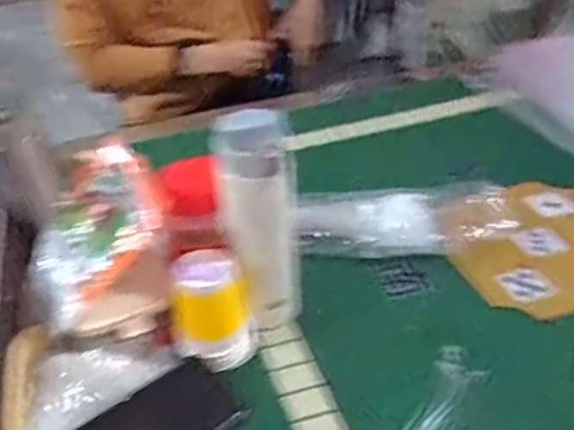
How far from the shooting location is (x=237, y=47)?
1.186 meters

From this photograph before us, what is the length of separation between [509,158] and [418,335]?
1.471 ft

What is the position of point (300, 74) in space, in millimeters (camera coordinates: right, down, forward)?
(29, -310, 1451)

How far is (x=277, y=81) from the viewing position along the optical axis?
1332 millimetres

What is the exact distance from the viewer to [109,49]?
116.8 centimetres

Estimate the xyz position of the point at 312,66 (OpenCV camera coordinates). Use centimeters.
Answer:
(5.6, -32.6, 144.0)

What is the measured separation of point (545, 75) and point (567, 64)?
0.235 ft

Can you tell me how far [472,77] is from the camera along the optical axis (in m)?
1.052

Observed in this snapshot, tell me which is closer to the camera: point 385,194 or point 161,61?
point 385,194

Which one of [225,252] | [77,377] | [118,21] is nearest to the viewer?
[77,377]

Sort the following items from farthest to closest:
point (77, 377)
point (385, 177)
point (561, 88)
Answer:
point (385, 177) → point (561, 88) → point (77, 377)

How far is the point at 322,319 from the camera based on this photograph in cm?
72.9

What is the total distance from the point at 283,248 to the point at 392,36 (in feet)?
7.261

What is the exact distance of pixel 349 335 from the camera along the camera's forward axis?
725 millimetres

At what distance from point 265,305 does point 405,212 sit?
0.212m

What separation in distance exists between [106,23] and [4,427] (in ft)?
2.664

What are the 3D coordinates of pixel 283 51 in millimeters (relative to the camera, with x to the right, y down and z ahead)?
(-6, -327, 1315)

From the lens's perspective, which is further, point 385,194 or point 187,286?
point 385,194

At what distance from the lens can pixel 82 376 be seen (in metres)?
0.572

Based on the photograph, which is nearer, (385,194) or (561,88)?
(385,194)

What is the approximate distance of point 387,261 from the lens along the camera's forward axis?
0.754 meters

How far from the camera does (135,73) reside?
46.72 inches

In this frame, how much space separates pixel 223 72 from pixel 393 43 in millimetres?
1593
